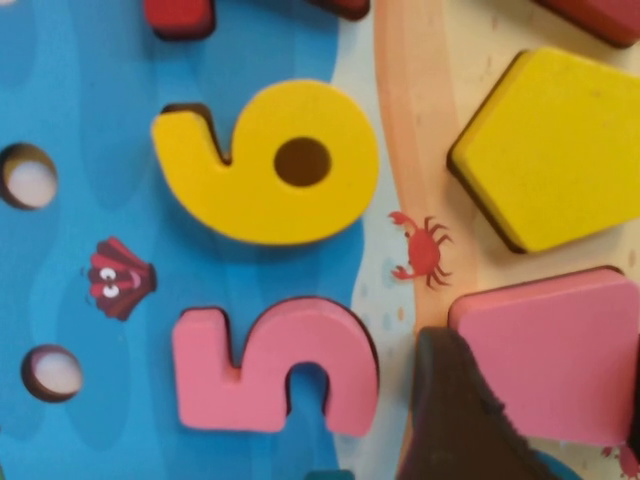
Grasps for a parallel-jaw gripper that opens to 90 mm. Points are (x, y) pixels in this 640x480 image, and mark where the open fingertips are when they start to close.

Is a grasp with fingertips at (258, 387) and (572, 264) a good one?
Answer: No

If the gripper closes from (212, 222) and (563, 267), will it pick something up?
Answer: No

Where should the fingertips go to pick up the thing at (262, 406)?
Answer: [[76, 324], [478, 402]]

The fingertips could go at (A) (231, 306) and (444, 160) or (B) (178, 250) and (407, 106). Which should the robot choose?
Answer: B

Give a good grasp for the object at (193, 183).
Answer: [[154, 246], [413, 79]]

